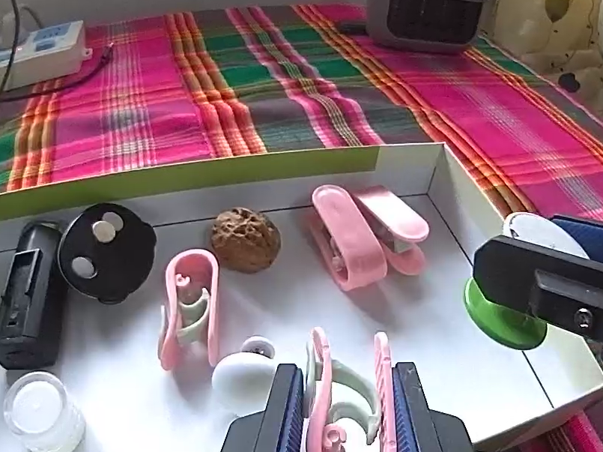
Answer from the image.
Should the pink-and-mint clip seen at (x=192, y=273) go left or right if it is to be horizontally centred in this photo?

right

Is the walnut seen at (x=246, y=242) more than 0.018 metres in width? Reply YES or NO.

YES

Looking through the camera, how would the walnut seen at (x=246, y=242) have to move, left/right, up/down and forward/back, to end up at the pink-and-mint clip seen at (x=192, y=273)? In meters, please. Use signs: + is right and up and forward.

-0.021, -0.012, -0.006

